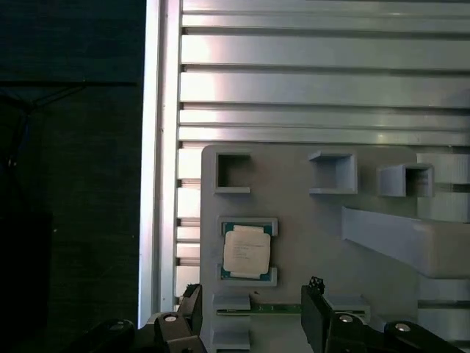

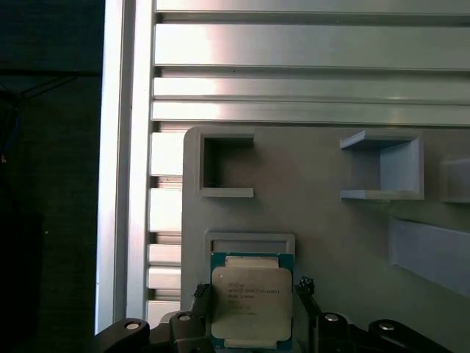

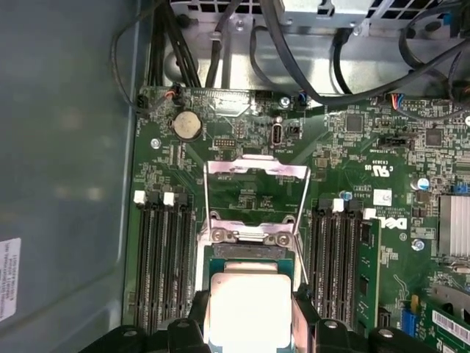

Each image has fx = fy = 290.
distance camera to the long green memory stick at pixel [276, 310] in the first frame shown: 27.1 centimetres
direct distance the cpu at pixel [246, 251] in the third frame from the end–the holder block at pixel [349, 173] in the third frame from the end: 11.7 centimetres
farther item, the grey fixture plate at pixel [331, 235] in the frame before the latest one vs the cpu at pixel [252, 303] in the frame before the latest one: the grey fixture plate
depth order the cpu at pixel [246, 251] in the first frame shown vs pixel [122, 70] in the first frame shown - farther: pixel [122, 70] in the first frame shown
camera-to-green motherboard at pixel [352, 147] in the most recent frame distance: 21.4 centimetres
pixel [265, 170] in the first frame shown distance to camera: 29.3 centimetres
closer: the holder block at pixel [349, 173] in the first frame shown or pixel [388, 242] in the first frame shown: pixel [388, 242] in the first frame shown
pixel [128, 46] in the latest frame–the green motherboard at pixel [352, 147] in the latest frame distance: 17.7 centimetres
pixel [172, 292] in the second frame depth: 20.7 centimetres
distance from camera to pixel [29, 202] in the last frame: 11.8 centimetres
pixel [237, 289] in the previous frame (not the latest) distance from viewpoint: 15.4 centimetres
